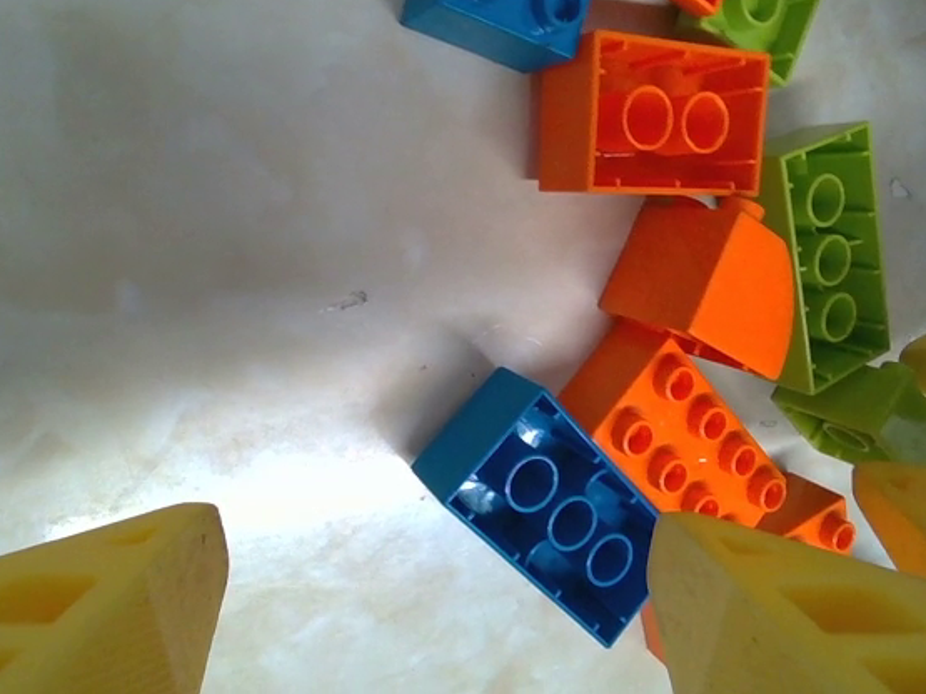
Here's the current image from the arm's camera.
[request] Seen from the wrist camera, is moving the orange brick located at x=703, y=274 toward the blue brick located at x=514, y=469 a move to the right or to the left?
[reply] Left.
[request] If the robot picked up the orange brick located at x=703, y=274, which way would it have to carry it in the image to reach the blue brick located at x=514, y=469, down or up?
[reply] Down.
